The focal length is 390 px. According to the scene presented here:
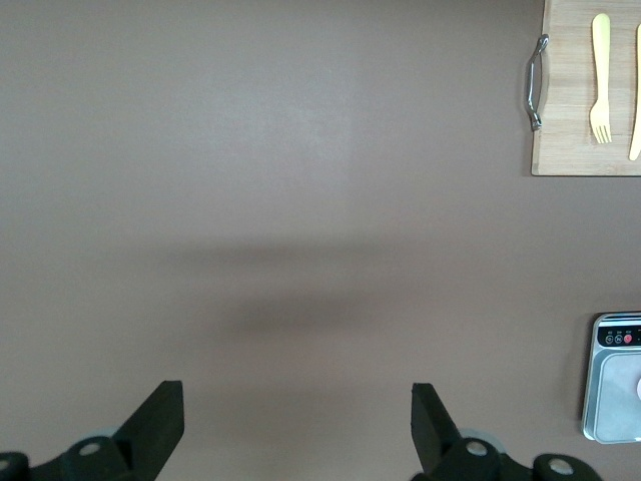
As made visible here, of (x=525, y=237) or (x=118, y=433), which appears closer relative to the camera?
(x=118, y=433)

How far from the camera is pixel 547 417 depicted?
595 mm

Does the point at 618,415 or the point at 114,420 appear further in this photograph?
the point at 618,415

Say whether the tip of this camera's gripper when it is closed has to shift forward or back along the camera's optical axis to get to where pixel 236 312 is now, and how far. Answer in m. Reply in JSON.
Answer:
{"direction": "forward", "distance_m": 0.354}

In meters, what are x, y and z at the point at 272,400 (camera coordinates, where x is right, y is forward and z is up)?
(-0.071, 0.545, -0.219)

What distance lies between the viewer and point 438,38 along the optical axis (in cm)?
48.4

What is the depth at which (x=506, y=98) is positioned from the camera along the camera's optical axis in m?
0.51

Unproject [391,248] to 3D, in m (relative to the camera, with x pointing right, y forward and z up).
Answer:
(0.091, 0.524, -0.004)

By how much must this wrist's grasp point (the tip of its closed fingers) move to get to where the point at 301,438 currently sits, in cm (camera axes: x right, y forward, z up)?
(-2.1, 39.6, -21.8)

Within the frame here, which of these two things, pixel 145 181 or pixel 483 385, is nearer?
pixel 145 181

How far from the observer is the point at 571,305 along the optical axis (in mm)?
566

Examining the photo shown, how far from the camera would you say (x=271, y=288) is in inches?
20.39

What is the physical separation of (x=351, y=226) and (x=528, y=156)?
0.26 metres

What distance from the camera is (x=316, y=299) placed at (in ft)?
1.73

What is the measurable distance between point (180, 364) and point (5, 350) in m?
0.22

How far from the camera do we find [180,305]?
509 millimetres

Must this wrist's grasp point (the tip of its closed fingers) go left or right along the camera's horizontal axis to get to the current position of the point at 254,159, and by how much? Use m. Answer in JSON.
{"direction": "left", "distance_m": 0.076}

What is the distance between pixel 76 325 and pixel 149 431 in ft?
1.53

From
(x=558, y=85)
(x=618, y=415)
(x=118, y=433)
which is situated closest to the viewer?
(x=118, y=433)

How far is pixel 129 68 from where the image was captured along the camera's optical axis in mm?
455

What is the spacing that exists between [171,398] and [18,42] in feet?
1.66

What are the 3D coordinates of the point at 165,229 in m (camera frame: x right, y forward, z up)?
(-0.200, 0.492, 0.019)

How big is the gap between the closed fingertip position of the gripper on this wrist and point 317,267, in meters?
0.36

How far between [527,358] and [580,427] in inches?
6.16

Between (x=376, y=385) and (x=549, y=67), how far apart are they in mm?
487

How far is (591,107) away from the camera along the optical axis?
51.1 centimetres

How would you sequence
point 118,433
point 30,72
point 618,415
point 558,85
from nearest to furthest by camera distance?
point 118,433, point 30,72, point 558,85, point 618,415
